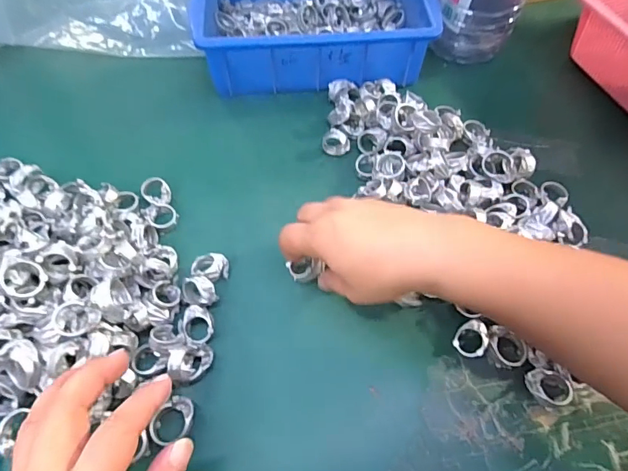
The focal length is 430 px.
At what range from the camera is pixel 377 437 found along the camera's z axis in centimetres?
30.2

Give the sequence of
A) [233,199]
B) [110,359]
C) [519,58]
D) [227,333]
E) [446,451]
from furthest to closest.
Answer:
[519,58] → [233,199] → [227,333] → [446,451] → [110,359]

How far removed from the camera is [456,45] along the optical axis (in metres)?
0.492

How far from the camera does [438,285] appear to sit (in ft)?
0.807

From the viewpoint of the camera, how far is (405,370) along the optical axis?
32.3 cm

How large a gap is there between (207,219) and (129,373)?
5.79 inches

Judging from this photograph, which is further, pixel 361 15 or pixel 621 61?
pixel 361 15

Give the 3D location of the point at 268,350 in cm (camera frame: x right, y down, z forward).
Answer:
(-3.6, 9.0, 33.3)

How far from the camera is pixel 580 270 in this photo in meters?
0.230

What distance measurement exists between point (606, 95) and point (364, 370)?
40.0 centimetres

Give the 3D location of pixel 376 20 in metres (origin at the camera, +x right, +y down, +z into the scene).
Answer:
(0.074, -0.253, 0.502)

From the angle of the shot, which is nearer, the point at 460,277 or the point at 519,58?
the point at 460,277

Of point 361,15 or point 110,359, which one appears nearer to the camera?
point 110,359

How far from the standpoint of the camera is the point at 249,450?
30.0 centimetres

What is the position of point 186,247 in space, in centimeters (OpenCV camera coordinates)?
(-11.1, 1.0, 37.1)

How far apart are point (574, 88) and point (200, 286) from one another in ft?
1.508

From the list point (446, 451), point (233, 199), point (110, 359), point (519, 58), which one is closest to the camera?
point (110, 359)

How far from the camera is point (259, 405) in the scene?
31.5 cm

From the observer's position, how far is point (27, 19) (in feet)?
1.681

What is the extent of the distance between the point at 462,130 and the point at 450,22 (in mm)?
136

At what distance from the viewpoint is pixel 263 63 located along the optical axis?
1.393 feet

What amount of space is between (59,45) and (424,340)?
0.515 m

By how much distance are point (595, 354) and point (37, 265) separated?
35.5cm
